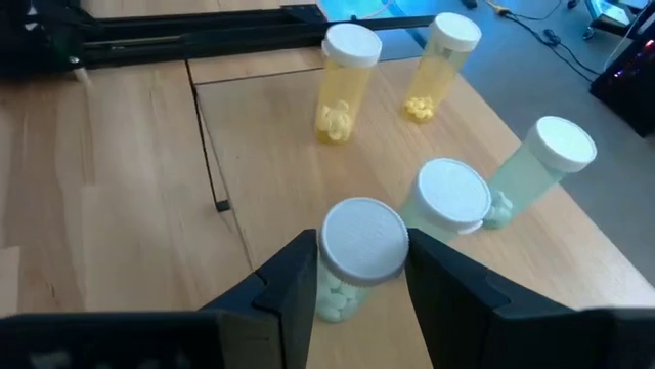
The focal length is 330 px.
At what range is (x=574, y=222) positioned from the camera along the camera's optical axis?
0.195 metres

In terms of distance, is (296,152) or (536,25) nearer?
(296,152)

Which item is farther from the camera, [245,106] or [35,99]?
[35,99]

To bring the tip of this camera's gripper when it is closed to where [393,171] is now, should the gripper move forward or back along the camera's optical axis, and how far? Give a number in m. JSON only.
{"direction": "forward", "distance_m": 0.082}

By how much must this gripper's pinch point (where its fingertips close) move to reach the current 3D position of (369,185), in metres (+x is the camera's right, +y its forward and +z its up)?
(0.009, 0.074, 0.018)

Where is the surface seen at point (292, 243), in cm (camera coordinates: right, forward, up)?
(-1.2, 9.3, -1.6)

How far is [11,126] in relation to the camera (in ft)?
1.080

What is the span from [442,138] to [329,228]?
142 millimetres

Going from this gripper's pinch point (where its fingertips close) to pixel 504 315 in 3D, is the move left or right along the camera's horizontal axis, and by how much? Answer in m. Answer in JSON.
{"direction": "right", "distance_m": 0.018}

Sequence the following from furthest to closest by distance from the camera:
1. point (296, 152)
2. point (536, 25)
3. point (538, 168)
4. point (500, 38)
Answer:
point (536, 25) > point (500, 38) > point (296, 152) > point (538, 168)

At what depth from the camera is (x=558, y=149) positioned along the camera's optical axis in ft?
0.446

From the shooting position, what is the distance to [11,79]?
1.184 ft

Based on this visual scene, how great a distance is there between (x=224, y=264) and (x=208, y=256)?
17 millimetres

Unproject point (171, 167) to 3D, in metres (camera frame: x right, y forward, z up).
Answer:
(-0.166, 0.337, 0.017)

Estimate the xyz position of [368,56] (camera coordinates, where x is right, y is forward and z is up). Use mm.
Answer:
(16, 150, 58)

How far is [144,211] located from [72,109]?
16.0 centimetres

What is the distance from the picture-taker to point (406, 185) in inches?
7.40

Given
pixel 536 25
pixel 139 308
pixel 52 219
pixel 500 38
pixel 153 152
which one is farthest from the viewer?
pixel 536 25

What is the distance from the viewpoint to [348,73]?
6.13 inches

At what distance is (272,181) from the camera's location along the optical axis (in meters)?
0.173

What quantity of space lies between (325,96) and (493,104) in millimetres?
2039

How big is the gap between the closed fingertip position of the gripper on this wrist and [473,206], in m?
0.038

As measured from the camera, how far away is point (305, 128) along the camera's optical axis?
19.8 cm

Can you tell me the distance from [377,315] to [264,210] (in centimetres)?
7.1

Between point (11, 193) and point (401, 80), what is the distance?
35.0 cm

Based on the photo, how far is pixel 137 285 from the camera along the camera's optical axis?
26.8 cm
